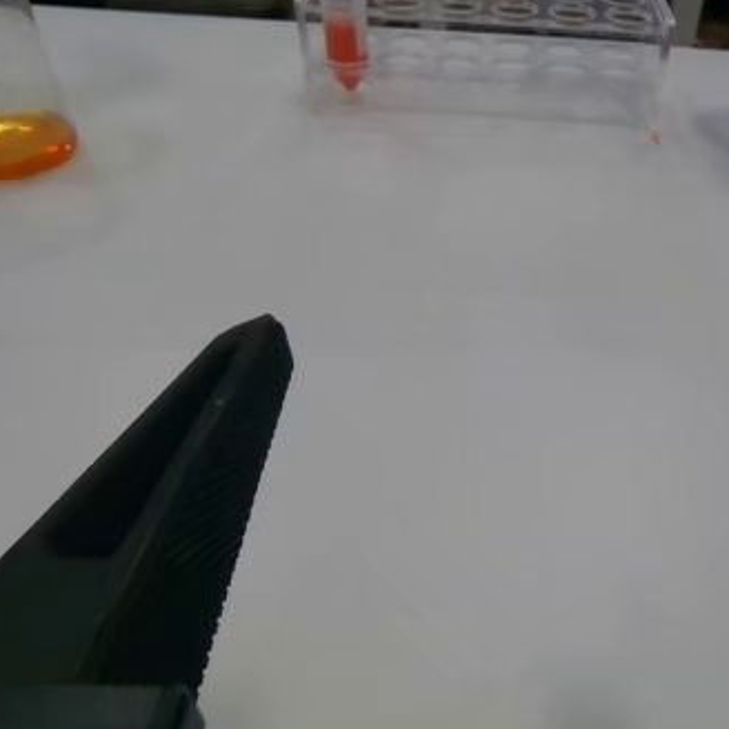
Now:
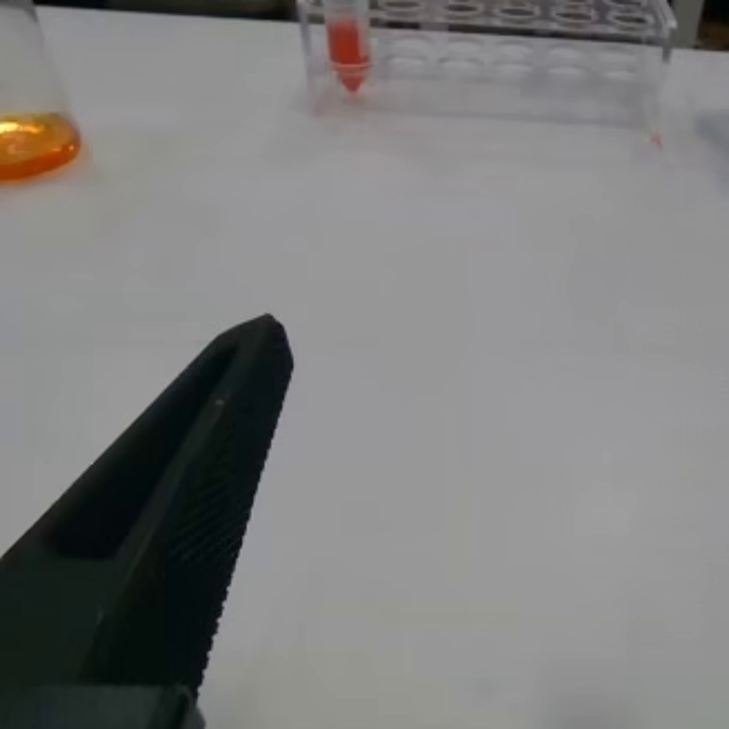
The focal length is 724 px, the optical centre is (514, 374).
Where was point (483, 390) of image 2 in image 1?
[481, 389]
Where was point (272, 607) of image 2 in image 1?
[269, 608]
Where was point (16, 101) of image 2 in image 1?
[13, 99]
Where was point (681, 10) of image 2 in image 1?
[680, 8]
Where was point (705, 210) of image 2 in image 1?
[704, 208]
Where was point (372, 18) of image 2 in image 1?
[370, 17]
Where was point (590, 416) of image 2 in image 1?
[588, 416]
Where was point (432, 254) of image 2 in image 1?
[430, 253]
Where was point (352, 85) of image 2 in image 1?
[350, 84]
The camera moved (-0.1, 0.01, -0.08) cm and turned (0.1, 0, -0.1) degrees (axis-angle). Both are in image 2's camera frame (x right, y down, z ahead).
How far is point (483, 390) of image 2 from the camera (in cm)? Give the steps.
Same point in image 1: (481, 389)
Lens distortion: small
Without the rotation = (481, 389) rotated by (-0.1, 0, 0.1) degrees = (481, 390)
Disparity in x = 481 - 483 = -2 px, too small to triangulate
Depth by eye ≈ 32.0 cm
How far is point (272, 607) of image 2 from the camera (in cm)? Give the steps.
Same point in image 1: (269, 608)
Lens distortion: small
Without the rotation = (269, 608) rotated by (-0.1, 0, 0.1) degrees = (268, 609)
Disparity in x = 268 - 272 = -4 px, too small to triangulate
Depth by eye ≈ 24.2 cm
